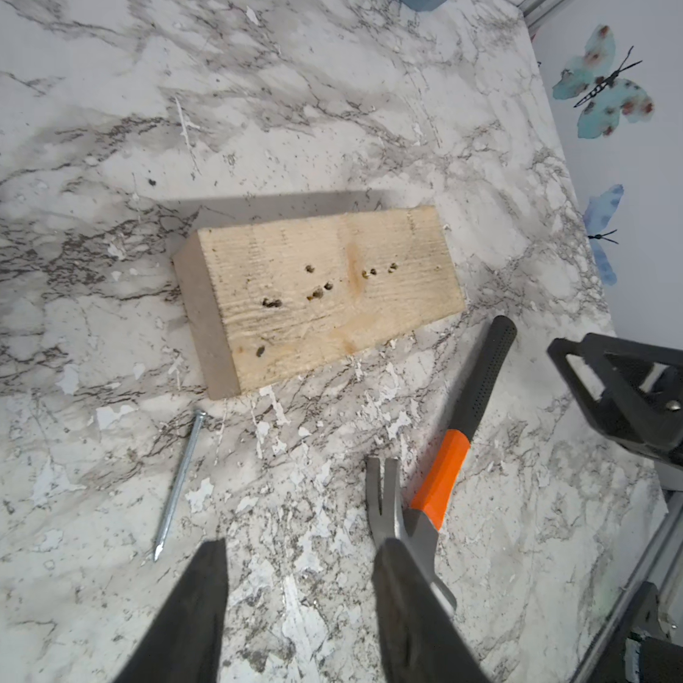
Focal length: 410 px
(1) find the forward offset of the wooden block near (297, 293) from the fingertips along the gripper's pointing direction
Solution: 14.6 centimetres.
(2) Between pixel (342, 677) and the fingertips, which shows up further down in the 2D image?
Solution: Pixel (342, 677).
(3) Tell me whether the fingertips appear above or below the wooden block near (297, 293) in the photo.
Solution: Below.
